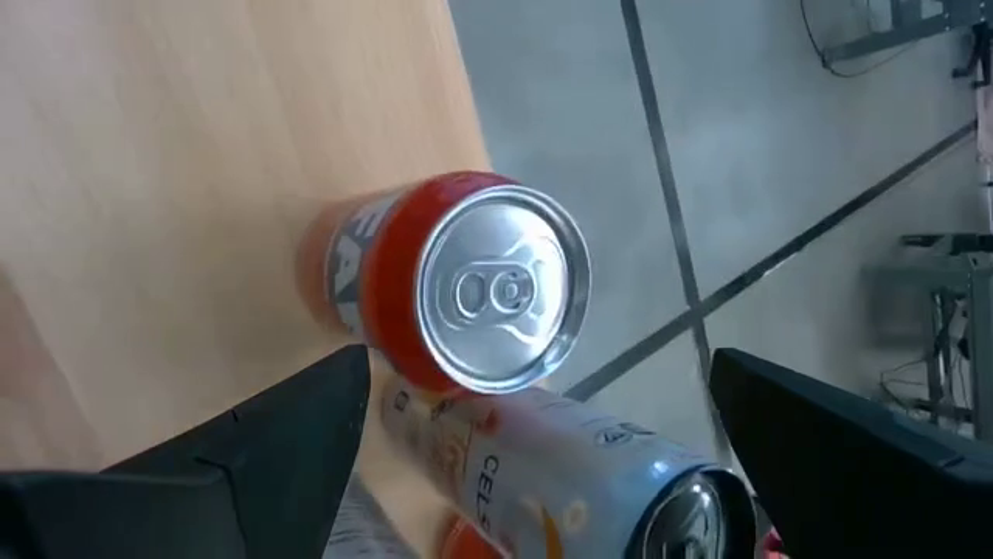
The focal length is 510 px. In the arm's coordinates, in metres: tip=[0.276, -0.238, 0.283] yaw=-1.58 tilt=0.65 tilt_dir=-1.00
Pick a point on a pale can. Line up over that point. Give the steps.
Pale can: at (570, 483)
Where the gripper would land: (497, 350)
Error right in the picture ~ 0.018 m
Error up in the picture ~ -0.036 m
Picture right, in the arm's axes = (cos(yaw), sin(yaw)) = (cos(-1.58), sin(-1.58)) = (-0.009, -1.000)
Picture up, in the arm's axes = (-sin(yaw), cos(yaw)) = (1.000, -0.009)
Move = error right * picture right + error up * picture up = 0.018 * (-0.009, -1.000) + (-0.036) * (1.000, -0.009) = (-0.036, -0.018) m
New position = tip + move = (0.276, -0.238) + (-0.036, -0.018) = (0.240, -0.256) m
Distance to move = sqrt((-0.036)**2 + (-0.018)**2) = 0.040 m
Lined up already (within 0.02 m)? 0.040 >= 0.02, so no
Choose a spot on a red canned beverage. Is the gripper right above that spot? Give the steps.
Red canned beverage: at (442, 264)
Where the gripper would land: (497, 350)
Error right in the picture ~ -0.016 m
Error up in the picture ~ 0.022 m
Picture right, in the arm's axes = (cos(yaw), sin(yaw)) = (cos(-1.58), sin(-1.58)) = (-0.009, -1.000)
Picture up, in the arm's axes = (-sin(yaw), cos(yaw)) = (1.000, -0.009)
Move = error right * picture right + error up * picture up = -0.016 * (-0.009, -1.000) + 0.022 * (1.000, -0.009) = (0.022, 0.016) m
New position = tip + move = (0.276, -0.238) + (0.022, 0.016) = (0.298, -0.222) m
Distance to move = sqrt(0.022**2 + 0.016**2) = 0.027 m
Lined up (within 0.02 m)? 0.027 >= 0.02, so no
